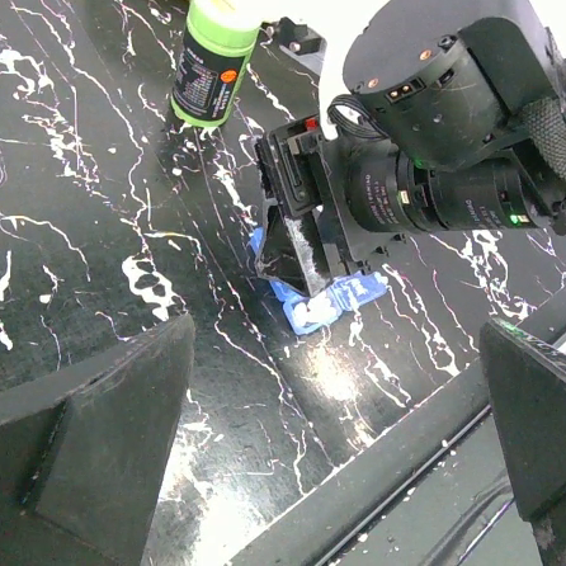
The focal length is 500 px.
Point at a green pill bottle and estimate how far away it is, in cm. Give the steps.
Pixel: (220, 38)
Edges: (182, 53), (246, 69)
Span in pixels = √((246 − 182)² + (69 − 53)²) = 66 px
Actual span ≈ 4.7 cm
Depth = focal length × actual span / span in pixels = 500 × 4.7 / 66 = 35.6 cm
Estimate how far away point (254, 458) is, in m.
0.324
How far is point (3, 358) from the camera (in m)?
0.287
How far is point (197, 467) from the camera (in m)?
0.308
